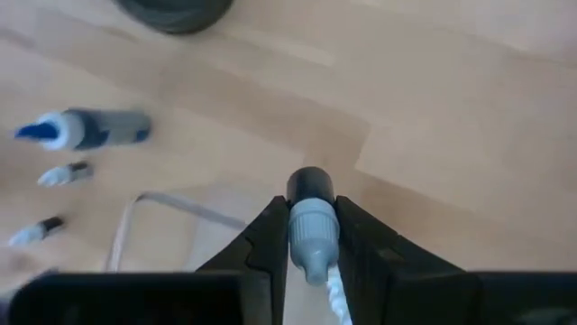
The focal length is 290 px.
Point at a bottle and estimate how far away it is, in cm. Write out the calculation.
Position in the image: (81, 129)
Opposite edges: (82, 108), (82, 149)
Size in the image = 149 - 108 = 41 px
Actual size ≈ 3.3 cm
Depth = focal length * actual size / size in the image = 290 * 3.3 / 41 = 23.3 cm
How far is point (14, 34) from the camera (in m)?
0.32
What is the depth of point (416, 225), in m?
0.27
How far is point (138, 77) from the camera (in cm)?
30.0
